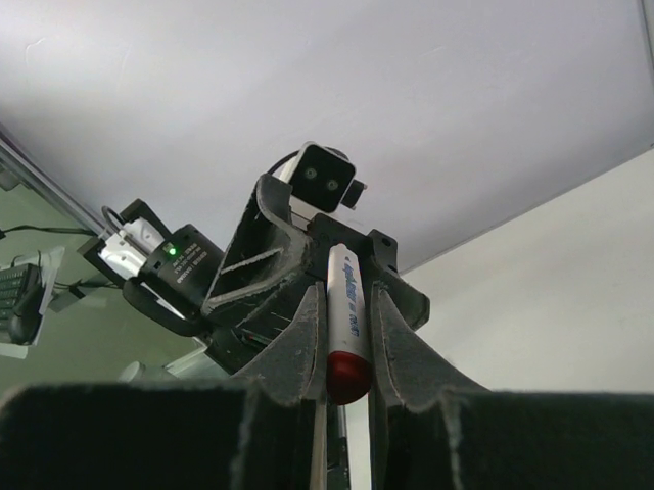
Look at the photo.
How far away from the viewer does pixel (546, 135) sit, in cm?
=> 78.5 centimeters
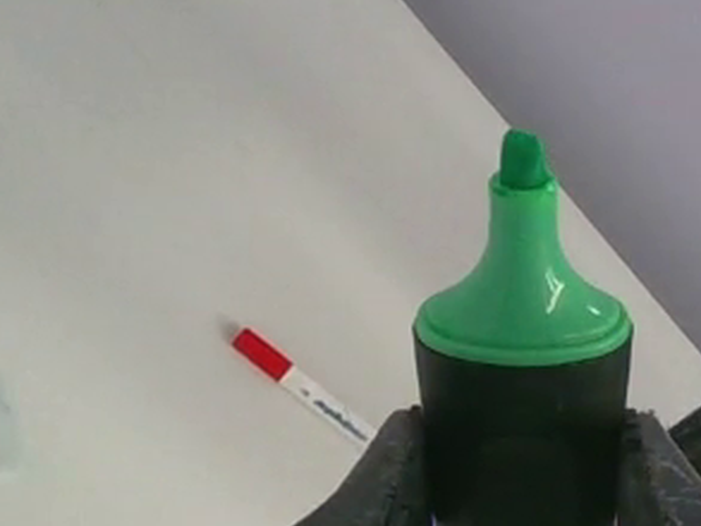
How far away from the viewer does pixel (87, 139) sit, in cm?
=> 55.9 centimeters
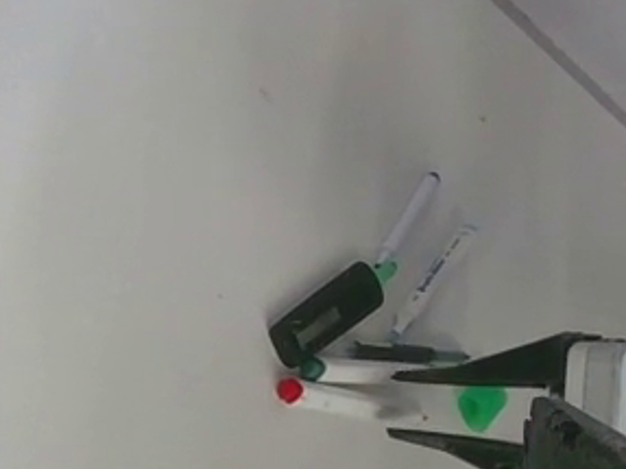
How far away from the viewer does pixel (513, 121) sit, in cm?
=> 66.4 centimeters
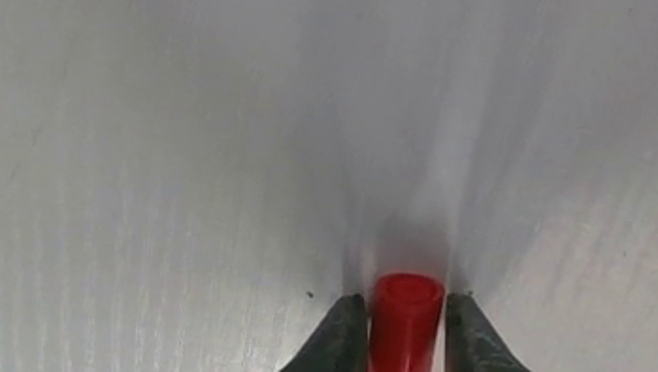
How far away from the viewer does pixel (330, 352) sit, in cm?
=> 11.1 centimeters
